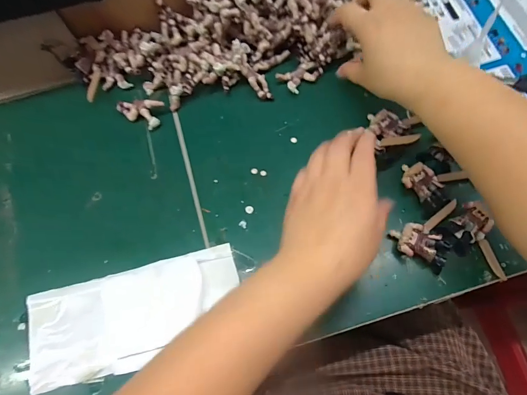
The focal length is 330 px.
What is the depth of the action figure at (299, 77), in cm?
40.2
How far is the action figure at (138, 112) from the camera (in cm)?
39.4
